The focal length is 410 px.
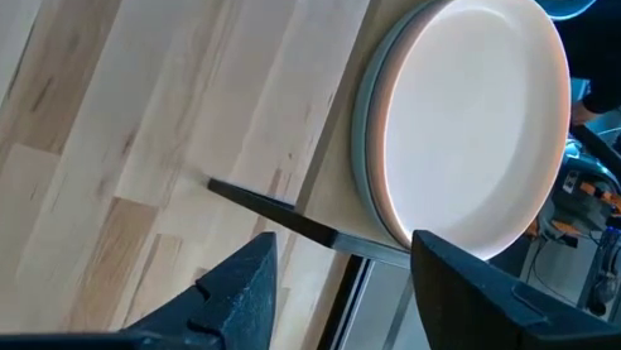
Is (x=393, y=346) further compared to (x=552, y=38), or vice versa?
(x=393, y=346)

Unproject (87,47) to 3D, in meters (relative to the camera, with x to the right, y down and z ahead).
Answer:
(-0.162, -0.093, 0.298)

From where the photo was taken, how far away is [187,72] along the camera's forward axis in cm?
34.2

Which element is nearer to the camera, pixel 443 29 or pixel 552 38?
pixel 443 29

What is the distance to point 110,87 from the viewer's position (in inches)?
12.26

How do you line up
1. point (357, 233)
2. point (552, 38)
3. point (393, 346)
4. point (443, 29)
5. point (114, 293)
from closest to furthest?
point (443, 29) → point (357, 233) → point (552, 38) → point (114, 293) → point (393, 346)

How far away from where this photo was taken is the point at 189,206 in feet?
1.198

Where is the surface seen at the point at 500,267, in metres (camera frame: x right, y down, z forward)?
(1.131, 0.549, 2.424)

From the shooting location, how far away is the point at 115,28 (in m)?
0.306

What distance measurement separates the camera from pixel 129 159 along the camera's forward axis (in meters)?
0.328

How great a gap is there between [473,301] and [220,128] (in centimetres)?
32.1

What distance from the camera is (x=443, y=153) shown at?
28.5 cm

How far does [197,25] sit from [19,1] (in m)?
0.122

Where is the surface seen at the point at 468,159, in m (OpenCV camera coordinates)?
(0.116, -0.011, 0.300)

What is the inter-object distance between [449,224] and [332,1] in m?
0.254

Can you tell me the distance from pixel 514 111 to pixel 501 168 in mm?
45

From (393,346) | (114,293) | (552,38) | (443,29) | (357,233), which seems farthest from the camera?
(393,346)

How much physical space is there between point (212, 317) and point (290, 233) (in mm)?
375

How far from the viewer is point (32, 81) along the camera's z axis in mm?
282

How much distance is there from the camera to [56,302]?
31.7 cm

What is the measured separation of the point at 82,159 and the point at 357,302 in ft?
1.105

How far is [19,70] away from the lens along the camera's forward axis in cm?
27.7
